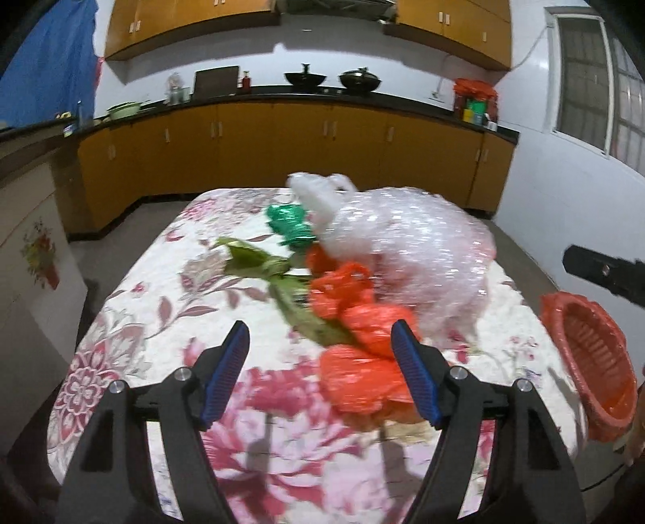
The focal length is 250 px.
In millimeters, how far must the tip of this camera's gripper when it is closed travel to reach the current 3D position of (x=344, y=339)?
81

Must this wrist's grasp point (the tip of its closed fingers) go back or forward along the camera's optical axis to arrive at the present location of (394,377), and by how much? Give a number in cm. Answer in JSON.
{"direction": "forward", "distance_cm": 2.4}

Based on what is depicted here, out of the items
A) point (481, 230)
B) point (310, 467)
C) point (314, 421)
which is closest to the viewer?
point (310, 467)

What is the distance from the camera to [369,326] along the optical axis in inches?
7.30

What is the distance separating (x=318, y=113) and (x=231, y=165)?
26.60 inches

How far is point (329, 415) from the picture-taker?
0.153 m

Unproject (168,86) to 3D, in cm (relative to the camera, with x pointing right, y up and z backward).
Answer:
(-126.1, 146.2, -134.9)

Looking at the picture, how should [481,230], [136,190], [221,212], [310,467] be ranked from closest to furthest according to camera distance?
[310,467] → [481,230] → [221,212] → [136,190]

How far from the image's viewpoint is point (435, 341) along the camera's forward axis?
212 millimetres

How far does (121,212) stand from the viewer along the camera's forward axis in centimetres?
135.9

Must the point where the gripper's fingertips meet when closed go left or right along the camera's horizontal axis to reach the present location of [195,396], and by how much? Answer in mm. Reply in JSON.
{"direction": "left", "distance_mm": 40}

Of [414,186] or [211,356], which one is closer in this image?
[211,356]

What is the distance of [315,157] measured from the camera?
5.043ft

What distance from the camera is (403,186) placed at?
166.7 cm

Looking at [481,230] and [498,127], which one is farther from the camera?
[498,127]

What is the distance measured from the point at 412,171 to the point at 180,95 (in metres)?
1.965

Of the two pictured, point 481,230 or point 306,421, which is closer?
point 306,421

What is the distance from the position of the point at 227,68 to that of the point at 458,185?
2.133m

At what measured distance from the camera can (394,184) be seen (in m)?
1.666

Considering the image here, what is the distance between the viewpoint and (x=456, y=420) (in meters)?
0.052

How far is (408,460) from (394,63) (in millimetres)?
2383

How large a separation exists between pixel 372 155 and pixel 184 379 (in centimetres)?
170.1

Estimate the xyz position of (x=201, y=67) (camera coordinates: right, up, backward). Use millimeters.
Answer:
(-1043, 1707, -1452)

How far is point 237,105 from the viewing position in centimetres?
129.0

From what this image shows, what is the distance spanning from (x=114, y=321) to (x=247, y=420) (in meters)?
0.181

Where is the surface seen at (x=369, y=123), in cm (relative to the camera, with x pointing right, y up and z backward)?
(31.3, 90.8, -140.3)

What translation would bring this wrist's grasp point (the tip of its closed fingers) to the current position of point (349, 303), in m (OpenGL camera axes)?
(0.024, 0.002, -0.071)
